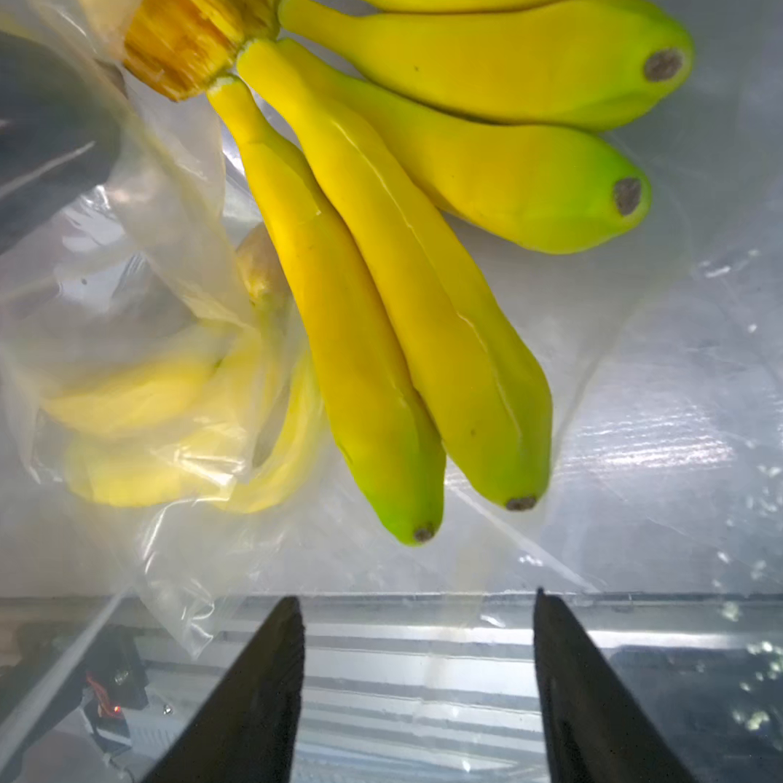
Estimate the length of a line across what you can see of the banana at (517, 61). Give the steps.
Actual size ≈ 10.7 cm
Edge pixels: (350, 61), (691, 63)
Size in the image = √((691 − 350)² + (63 − 61)²) = 341 px
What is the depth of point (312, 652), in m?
0.341
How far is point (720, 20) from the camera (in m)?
0.176
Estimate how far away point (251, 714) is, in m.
0.068
